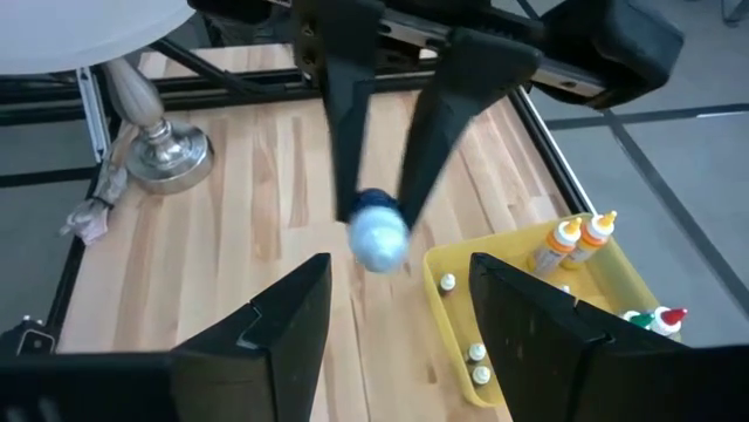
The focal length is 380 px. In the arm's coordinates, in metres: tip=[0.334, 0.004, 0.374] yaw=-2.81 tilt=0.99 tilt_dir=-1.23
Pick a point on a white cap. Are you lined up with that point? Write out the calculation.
White cap: pixel (377, 235)
Going straight down, the gripper lands at: (408, 273)
Error right in the image ~ -0.008 m
Error up in the image ~ 0.009 m
Image right, in the arm's axes = (cos(yaw), sin(yaw)) = (cos(-2.81), sin(-2.81)) = (-0.946, -0.326)
Image up, in the arm's axes = (-sin(yaw), cos(yaw)) = (0.326, -0.946)
Move = error right * image right + error up * image up = -0.008 * (-0.946, -0.326) + 0.009 * (0.326, -0.946) = (0.011, -0.006) m
Goal = tip + move = (0.334, 0.004) + (0.011, -0.006) = (0.345, -0.002) m
Distance to move = sqrt(0.011**2 + (-0.006)**2) = 0.013 m
Lined up (within 0.02 m)? 0.013 < 0.02, so yes
